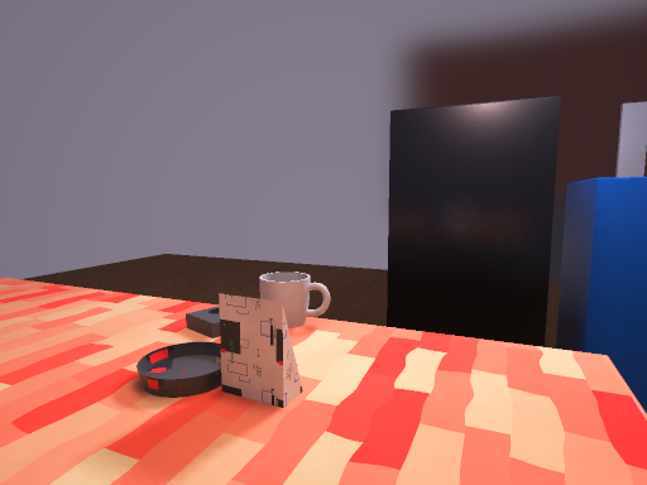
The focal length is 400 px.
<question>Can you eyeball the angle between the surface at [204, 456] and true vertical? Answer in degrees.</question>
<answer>90°.</answer>
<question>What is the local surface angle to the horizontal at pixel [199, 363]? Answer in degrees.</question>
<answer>0°.</answer>
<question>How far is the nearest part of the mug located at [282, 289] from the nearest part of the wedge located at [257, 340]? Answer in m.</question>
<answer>0.15 metres.</answer>
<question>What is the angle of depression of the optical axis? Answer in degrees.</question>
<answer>7°.</answer>
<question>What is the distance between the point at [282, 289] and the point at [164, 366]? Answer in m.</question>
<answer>0.17 metres.</answer>
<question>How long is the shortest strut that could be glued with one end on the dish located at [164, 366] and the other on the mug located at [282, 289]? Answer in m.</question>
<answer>0.11 metres.</answer>
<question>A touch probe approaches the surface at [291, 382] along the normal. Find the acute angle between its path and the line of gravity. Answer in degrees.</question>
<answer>90°.</answer>
